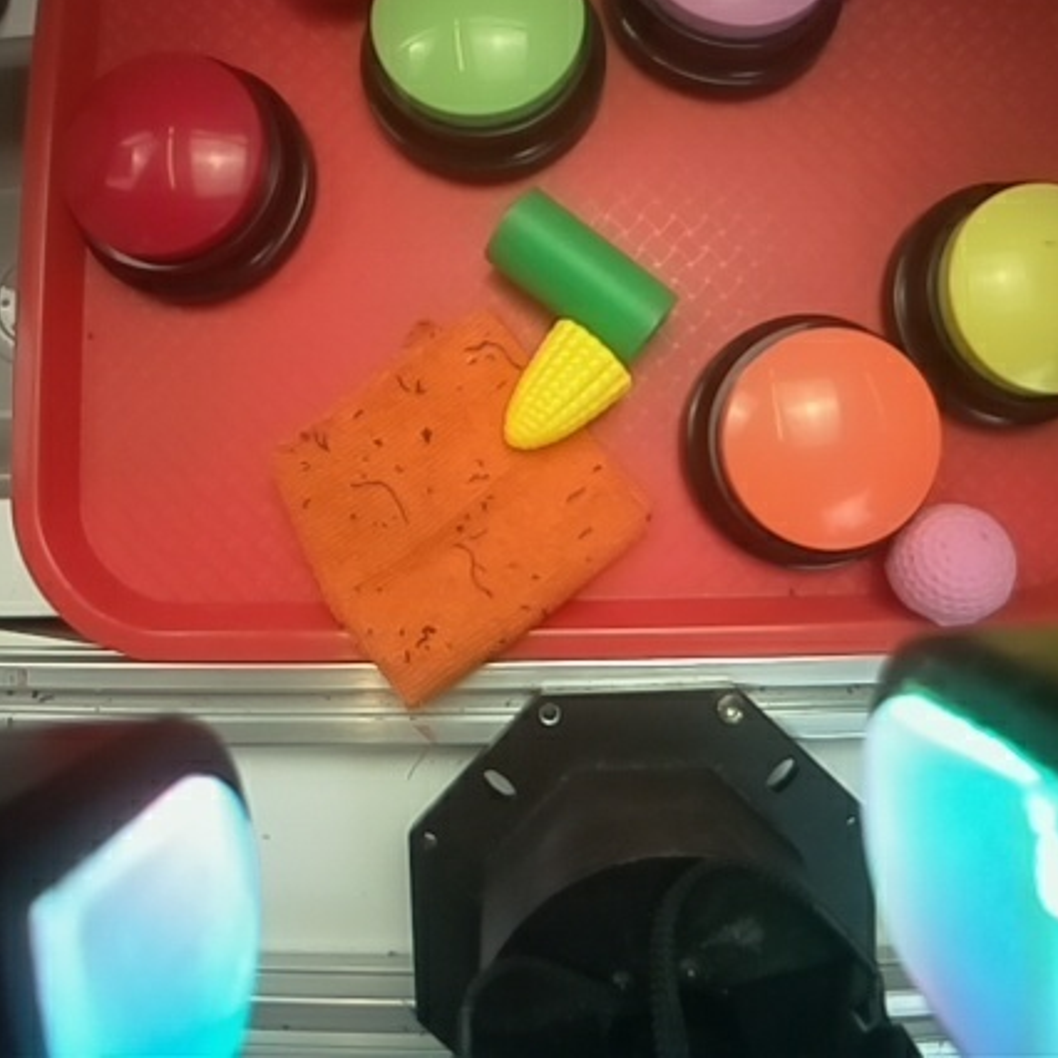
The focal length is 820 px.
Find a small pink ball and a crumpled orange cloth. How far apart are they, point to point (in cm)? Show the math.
Small pink ball: at (957, 562), depth ~ 25.5 cm
Crumpled orange cloth: at (455, 505), depth ~ 27.0 cm
Difference in the image plane ~ 16.1 cm
Depth difference = 27.0 - 25.5 = 1.5 cm
Total distance = sqrt(difference in the image plane**2 + depth difference**2) = sqrt(16.1**2 + 1.5**2) = 16.2 cm
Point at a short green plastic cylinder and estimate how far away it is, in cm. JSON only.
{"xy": [582, 274], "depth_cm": 26.4}
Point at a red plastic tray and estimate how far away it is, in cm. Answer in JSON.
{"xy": [90, 540], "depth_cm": 28.2}
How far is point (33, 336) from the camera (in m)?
0.275
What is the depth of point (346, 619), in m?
0.264
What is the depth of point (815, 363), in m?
0.255
